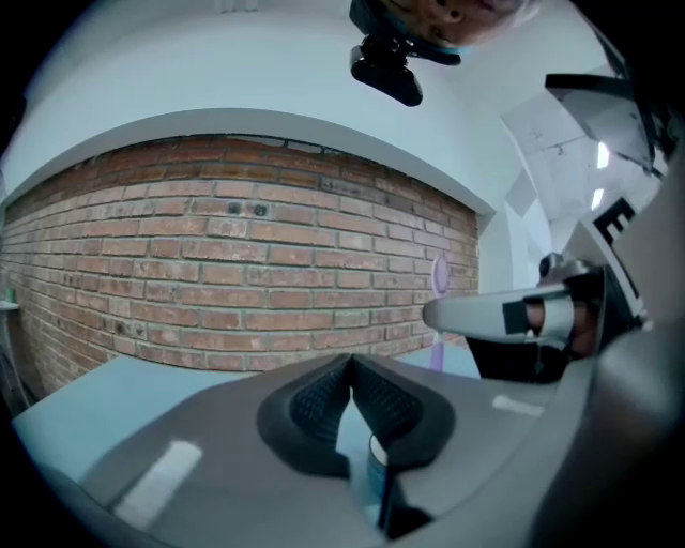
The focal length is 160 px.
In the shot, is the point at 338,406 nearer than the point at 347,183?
Yes

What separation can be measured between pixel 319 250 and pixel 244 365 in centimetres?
37.0

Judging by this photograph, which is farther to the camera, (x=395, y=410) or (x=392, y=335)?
(x=392, y=335)

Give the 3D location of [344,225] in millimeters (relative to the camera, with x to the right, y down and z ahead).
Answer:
(-2, -144, 465)

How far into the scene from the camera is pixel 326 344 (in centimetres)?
43.3

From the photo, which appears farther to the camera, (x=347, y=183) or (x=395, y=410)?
(x=347, y=183)

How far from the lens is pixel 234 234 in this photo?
0.358 metres

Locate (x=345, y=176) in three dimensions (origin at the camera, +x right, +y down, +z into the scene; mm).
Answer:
(1, -315, 472)

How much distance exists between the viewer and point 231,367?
33.7cm

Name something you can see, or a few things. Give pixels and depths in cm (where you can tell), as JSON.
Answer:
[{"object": "toothbrush", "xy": [439, 280], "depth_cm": 11.6}, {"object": "cup", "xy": [377, 462]}]

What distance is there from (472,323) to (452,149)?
0.799 metres

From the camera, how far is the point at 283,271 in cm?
40.0

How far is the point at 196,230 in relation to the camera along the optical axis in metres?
0.320

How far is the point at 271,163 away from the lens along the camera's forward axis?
1.278ft

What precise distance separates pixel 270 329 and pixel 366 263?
32.8 cm

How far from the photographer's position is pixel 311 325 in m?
0.421

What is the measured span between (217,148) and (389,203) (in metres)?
0.580

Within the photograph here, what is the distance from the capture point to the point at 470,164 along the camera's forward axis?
0.561m
